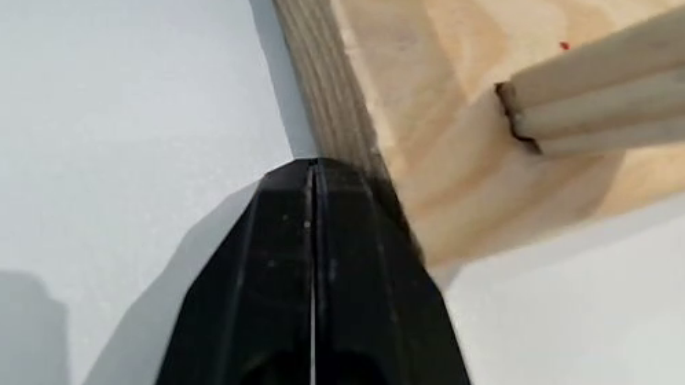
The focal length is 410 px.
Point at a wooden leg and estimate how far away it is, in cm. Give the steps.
Position in the image: (673, 79)
Edges: (625, 29), (669, 141)
Apparent span = sqrt((669 - 625)**2 + (141 - 29)**2) = 120 px
Physical span ~ 2.1 cm
Depth = focal length * physical span / apparent span = 410 * 2.1 / 120 = 7.2 cm
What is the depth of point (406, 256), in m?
0.066
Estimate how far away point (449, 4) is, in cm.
10.9
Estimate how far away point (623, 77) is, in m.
0.073
